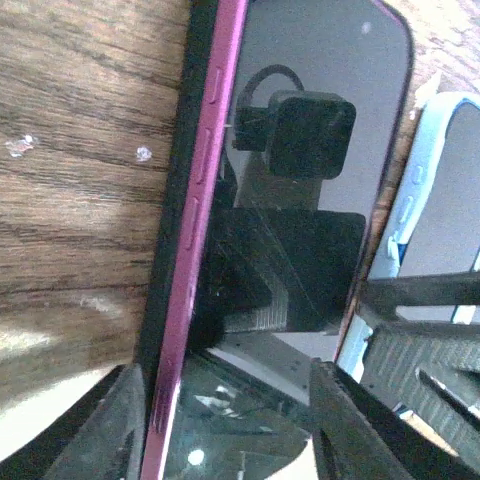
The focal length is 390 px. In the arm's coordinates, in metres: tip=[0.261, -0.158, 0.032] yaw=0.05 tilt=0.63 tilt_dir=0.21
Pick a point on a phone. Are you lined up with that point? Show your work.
Phone: pixel (320, 120)
Where the gripper would land if lowered vertically: (201, 362)
Gap right in the image ≈ 0.038 m
Gap up in the image ≈ 0.060 m
Image right, in the arm's axes = (cos(yaw), sin(yaw)) = (cos(0.05), sin(0.05)) = (0.999, 0.050)
Image up, in the arm's axes = (-sin(yaw), cos(yaw)) = (-0.050, 0.999)
Move = gap right × image right + gap up × image up = 0.038 × (0.999, 0.050) + 0.060 × (-0.050, 0.999) = (0.035, 0.062) m
New position = tip + move = (0.261, -0.158) + (0.035, 0.062) = (0.296, -0.096) m
Distance to move = √(0.035² + 0.062²) = 0.071 m
Lined up (within 0.02 m)? 0.071 ≥ 0.02, so no
